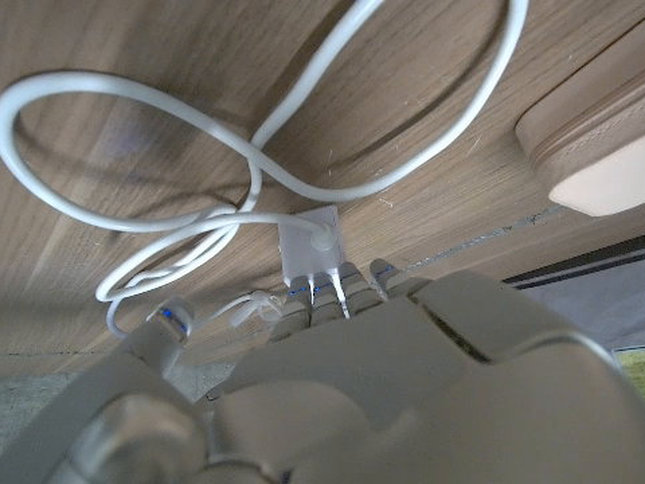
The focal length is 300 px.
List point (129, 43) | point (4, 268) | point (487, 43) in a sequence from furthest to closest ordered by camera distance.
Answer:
point (4, 268)
point (487, 43)
point (129, 43)

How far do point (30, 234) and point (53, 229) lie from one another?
0.039 ft

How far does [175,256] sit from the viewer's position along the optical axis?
183mm

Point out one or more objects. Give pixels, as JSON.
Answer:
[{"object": "white prong block", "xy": [311, 249]}]

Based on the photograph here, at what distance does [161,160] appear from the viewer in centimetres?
11.9

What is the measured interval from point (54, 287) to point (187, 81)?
0.596 ft

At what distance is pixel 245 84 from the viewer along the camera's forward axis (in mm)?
99

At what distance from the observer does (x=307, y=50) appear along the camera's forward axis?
94 millimetres

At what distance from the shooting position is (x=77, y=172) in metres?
0.116

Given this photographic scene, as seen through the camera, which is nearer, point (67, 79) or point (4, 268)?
point (67, 79)

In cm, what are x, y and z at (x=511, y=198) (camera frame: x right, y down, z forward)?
(12.9, -2.7, 21.1)

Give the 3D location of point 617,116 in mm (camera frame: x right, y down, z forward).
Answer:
(108, -42, 114)

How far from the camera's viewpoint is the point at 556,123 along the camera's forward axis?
0.418 ft

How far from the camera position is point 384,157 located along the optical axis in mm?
143

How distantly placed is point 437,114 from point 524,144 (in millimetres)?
46

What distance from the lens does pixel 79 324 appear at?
0.855 ft

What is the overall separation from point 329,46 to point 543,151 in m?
0.102

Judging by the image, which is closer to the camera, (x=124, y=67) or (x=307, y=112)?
(x=124, y=67)
